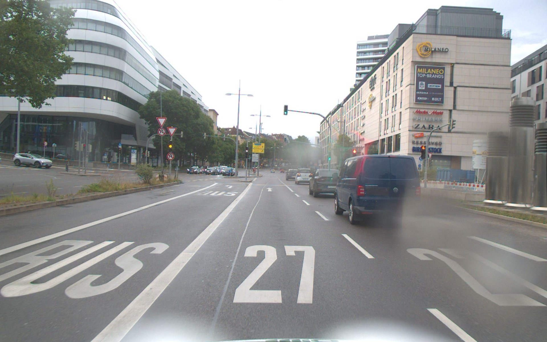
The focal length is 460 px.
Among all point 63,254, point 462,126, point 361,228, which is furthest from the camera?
point 462,126

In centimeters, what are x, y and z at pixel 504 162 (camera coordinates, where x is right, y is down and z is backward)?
(950, -25, -1926)

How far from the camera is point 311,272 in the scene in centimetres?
700

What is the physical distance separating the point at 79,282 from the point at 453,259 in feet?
20.2

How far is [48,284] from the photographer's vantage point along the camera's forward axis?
5936mm

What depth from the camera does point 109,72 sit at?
78894mm

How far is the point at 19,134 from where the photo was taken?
62273 millimetres

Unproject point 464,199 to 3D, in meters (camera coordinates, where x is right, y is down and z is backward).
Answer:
(9.45, 1.53, -23.28)

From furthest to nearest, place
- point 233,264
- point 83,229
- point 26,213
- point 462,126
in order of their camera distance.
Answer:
point 462,126, point 26,213, point 83,229, point 233,264

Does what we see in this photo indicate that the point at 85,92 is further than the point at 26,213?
Yes

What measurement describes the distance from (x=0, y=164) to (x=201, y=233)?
60.3m

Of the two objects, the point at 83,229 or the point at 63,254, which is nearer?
the point at 63,254

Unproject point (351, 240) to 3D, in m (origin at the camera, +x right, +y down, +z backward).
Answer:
(1.62, 1.52, -10.11)

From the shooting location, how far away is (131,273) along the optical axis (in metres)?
6.60

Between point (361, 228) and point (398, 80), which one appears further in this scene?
point (398, 80)

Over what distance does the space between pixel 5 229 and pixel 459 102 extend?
6631 cm

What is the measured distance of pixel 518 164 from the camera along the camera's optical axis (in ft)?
57.6

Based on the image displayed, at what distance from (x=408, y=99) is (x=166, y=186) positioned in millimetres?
45386

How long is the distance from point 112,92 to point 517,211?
74.4 meters

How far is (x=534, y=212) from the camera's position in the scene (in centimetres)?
1552

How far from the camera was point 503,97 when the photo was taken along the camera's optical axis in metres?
67.6

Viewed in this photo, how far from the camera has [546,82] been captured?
72.4 meters

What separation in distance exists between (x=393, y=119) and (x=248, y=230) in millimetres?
68843
